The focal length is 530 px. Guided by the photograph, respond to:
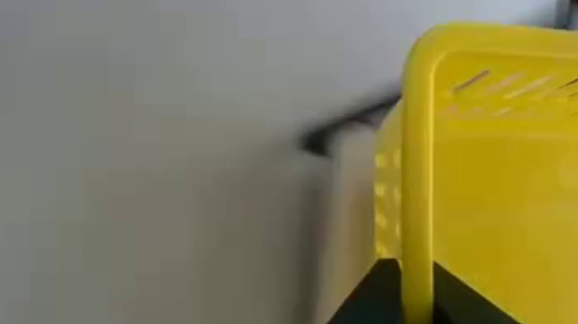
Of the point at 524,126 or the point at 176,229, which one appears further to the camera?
the point at 176,229

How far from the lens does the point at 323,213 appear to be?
0.317m

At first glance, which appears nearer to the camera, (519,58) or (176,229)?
(519,58)

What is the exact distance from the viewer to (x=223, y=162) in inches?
11.61

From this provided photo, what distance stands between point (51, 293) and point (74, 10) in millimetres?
132

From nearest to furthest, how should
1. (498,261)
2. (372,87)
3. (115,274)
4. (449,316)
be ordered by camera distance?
1. (449,316)
2. (498,261)
3. (115,274)
4. (372,87)

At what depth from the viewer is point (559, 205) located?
17.6 cm

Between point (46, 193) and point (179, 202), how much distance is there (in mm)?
59

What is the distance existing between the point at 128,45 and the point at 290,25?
90 mm

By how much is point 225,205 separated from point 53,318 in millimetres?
96

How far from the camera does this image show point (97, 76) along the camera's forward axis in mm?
274

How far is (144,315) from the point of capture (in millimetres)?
272

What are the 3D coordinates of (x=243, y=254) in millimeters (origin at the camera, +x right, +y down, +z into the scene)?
(-24, 51, 296)

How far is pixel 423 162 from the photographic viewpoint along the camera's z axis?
0.281ft

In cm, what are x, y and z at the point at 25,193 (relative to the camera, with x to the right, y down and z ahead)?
(-11.7, 1.5, 25.7)

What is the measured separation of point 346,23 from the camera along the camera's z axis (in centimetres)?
33.4

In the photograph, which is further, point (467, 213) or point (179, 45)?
point (179, 45)

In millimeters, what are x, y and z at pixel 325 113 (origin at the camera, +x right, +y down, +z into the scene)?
(22, -29, 323)

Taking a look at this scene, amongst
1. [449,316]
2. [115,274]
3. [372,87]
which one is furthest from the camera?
[372,87]

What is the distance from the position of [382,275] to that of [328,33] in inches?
9.99

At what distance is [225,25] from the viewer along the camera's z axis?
0.302 metres

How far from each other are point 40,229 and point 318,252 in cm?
14.3

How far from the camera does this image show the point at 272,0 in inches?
12.38
